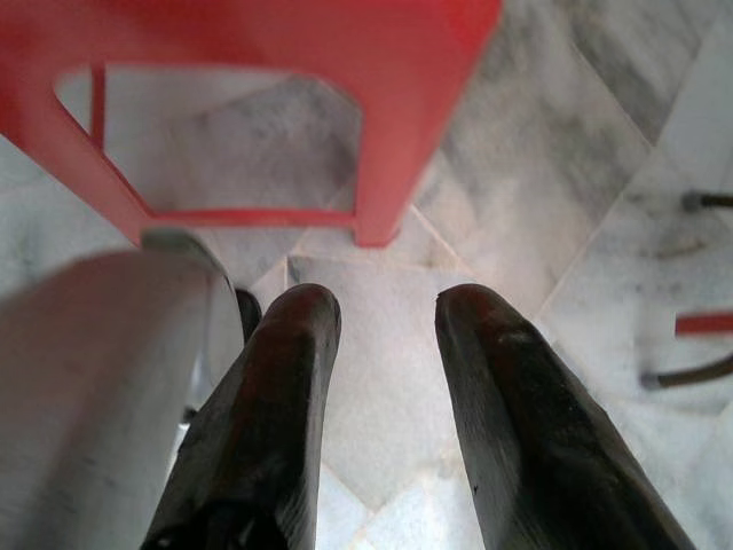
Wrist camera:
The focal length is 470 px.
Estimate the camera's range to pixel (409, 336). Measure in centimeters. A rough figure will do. 61cm.
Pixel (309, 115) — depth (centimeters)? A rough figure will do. 61cm.
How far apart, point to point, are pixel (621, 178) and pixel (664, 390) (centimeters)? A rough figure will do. 31cm.
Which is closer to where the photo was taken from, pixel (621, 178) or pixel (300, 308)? Pixel (300, 308).
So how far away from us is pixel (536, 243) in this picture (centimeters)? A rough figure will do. 64cm.
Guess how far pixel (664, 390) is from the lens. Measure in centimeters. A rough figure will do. 65cm.
